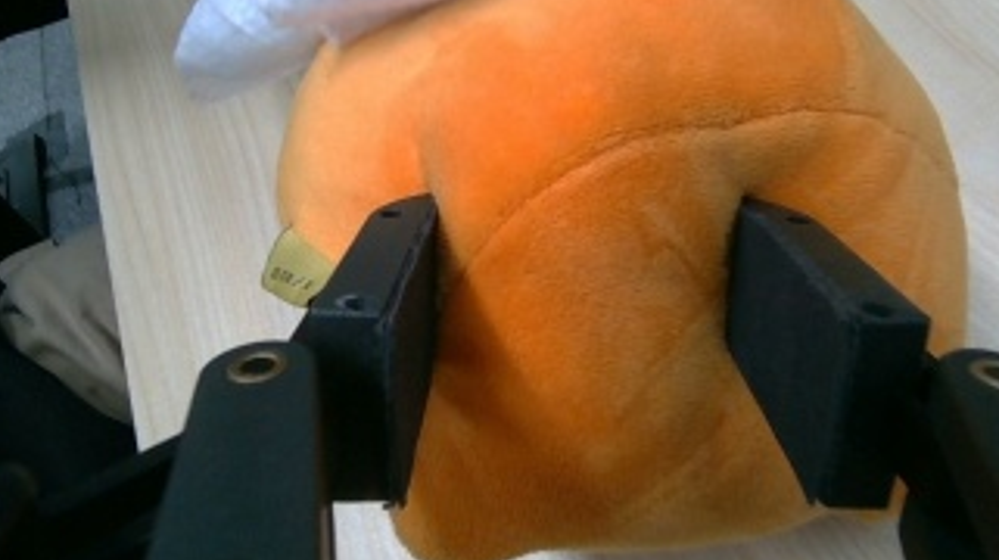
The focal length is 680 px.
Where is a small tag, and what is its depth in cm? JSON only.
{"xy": [297, 272], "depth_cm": 12.3}
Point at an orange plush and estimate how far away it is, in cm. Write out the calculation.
Location: (655, 79)
Endpoints: (442, 299), (936, 118)
Size in pixels = √((936 − 442)² + (299 − 118)²) = 526 px
Actual size ≈ 7.7 cm
Depth = focal length × actual size ÷ size in pixels = 680 × 7.7 ÷ 526 = 10.0 cm
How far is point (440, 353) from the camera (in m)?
0.09
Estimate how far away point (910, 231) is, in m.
0.10
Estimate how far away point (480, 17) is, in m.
0.11
